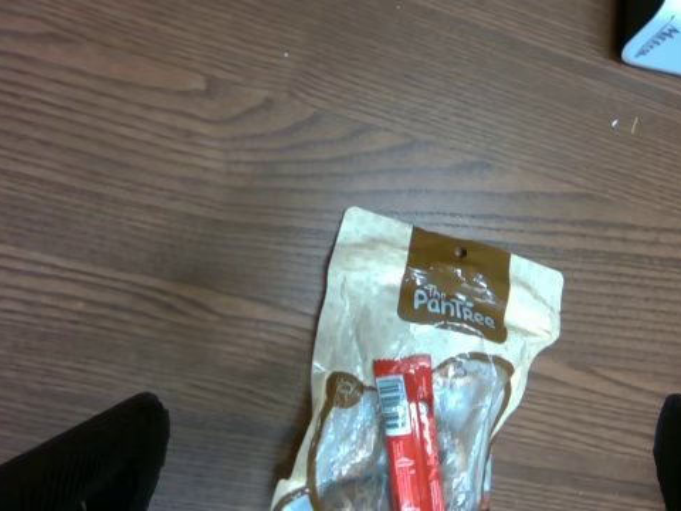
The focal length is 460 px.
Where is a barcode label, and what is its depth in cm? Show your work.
Location: (390, 383)
Edge pixels: (389, 377), (400, 434)
Size in pixels = sqrt((400 - 389)^2 + (434 - 377)^2) = 58 px
True size: about 3.2 cm
Distance = focal length * true size / size in pixels = 460 * 3.2 / 58 = 25.4 cm
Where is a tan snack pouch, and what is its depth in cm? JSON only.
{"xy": [434, 295], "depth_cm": 27.7}
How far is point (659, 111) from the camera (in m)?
0.344
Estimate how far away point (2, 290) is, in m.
0.247
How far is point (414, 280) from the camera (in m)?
0.278
